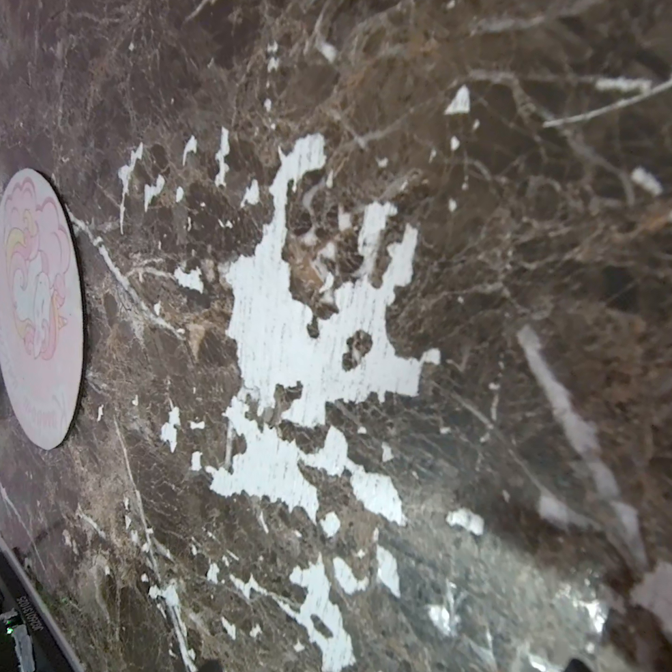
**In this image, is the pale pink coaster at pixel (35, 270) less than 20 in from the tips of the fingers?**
yep

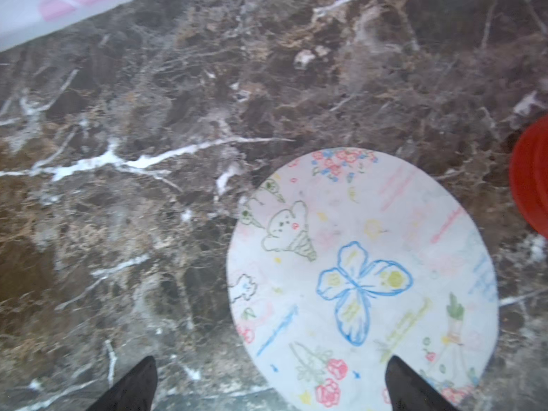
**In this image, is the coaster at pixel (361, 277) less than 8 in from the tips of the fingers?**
yep

